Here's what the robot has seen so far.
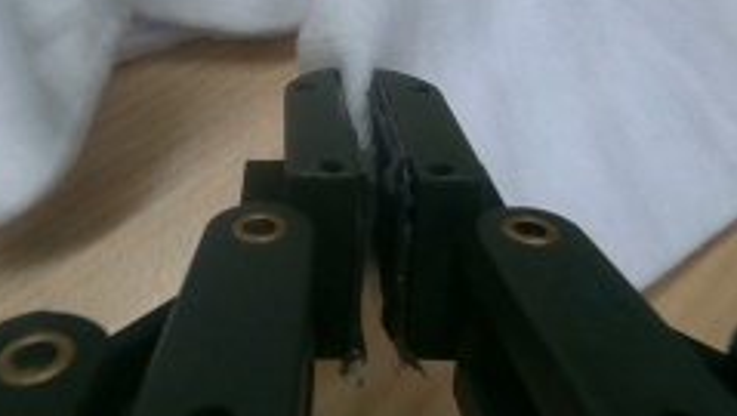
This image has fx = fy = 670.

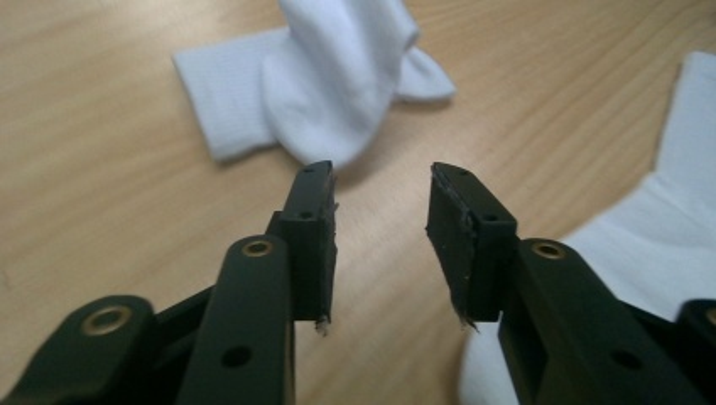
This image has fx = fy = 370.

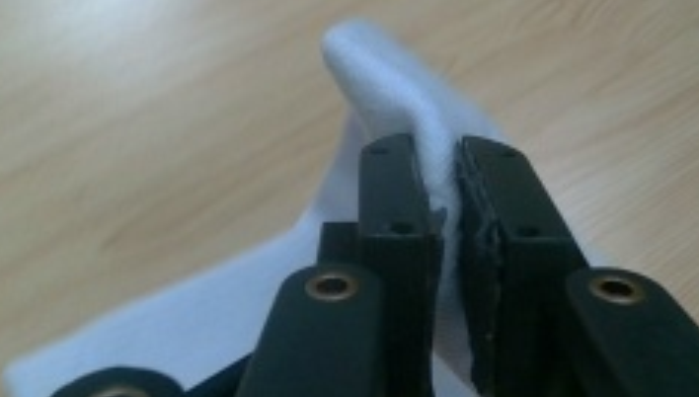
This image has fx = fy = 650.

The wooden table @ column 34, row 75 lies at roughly 269 millimeters from the camera.
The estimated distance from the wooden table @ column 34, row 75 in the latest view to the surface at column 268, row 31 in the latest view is 96 millimeters.
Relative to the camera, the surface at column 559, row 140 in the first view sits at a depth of 142 millimeters.
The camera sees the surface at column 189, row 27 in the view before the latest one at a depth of 206 millimeters.
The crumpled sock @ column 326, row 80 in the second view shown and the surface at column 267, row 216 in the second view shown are 68 millimeters apart.
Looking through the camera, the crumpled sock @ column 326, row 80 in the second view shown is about 170 millimeters away.
